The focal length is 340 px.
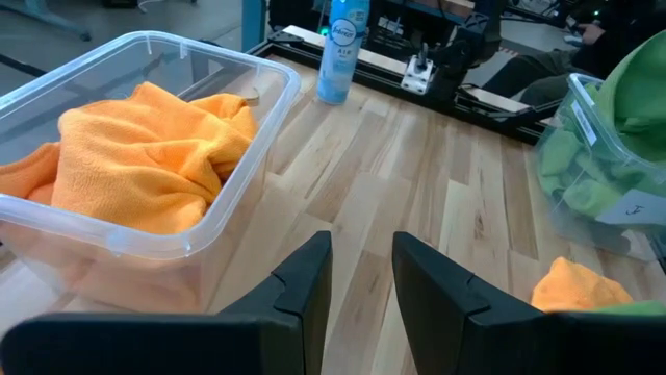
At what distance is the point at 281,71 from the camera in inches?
13.76

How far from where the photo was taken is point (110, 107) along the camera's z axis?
11.32 inches

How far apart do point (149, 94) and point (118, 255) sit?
0.20 m

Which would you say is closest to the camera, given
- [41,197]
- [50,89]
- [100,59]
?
[41,197]

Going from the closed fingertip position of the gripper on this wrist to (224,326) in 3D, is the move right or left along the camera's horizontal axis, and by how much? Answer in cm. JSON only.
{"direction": "left", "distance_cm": 2.2}

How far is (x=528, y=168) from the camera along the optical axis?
0.59m

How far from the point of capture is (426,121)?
0.64 meters

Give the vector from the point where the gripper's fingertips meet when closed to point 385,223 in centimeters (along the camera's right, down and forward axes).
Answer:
(5.4, 2.3, 32.2)

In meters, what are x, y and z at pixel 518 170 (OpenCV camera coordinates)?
(0.317, -0.035, 0.580)

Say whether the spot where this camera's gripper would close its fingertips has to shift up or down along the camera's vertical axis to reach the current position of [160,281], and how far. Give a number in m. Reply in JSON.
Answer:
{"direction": "down", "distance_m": 0.043}

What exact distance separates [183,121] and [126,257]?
0.540 ft

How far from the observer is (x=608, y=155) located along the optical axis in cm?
40.6

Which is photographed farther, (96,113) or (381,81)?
(381,81)

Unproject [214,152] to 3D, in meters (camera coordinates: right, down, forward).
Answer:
(-0.095, -0.030, 0.265)

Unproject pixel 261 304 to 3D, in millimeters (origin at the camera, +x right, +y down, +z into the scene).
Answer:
(-13, 21, 61)

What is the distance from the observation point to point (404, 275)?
9.0cm

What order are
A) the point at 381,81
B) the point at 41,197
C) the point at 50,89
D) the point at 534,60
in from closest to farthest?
the point at 41,197, the point at 50,89, the point at 381,81, the point at 534,60

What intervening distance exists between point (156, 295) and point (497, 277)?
0.36m

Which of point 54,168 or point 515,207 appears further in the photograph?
point 515,207

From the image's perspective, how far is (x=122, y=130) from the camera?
0.27m

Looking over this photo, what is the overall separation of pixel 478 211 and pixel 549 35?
1.86m

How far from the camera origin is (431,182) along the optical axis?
51.0cm

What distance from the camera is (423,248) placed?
8.9 cm

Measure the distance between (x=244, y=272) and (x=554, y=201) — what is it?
0.47 m

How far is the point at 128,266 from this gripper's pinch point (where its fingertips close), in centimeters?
17.0

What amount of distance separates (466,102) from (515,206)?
0.27 m

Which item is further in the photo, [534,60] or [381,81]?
[534,60]
